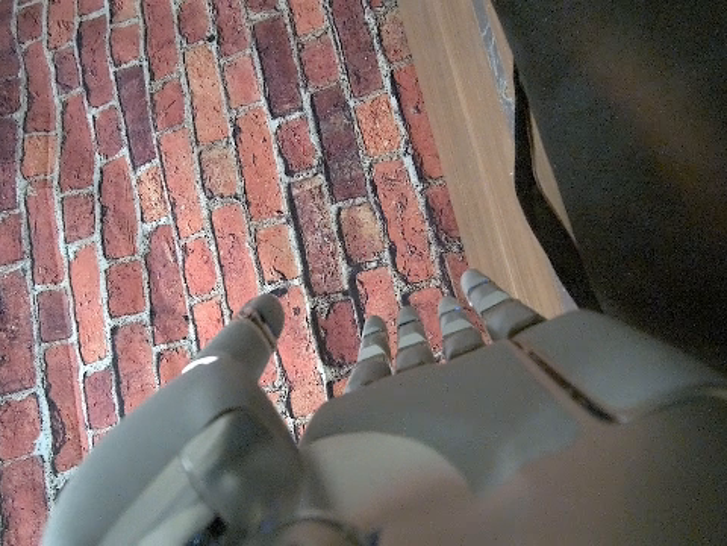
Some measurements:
camera distance the point at x=138, y=272 minus the point at x=686, y=90 (centimetres) ... 46.5
camera distance the point at x=88, y=164 minus the point at x=59, y=437 (centimetres) ... 8.3
larger camera distance the point at x=65, y=87 or the point at x=176, y=311 ... point at x=65, y=87
the point at x=217, y=53 z distance from camera (centimetres) ... 60.9
real distance the point at x=217, y=53 to the point at x=138, y=272 (centimetres) ... 37.9
the point at x=65, y=87 → the point at x=59, y=437 length (centimetres) ... 58.7
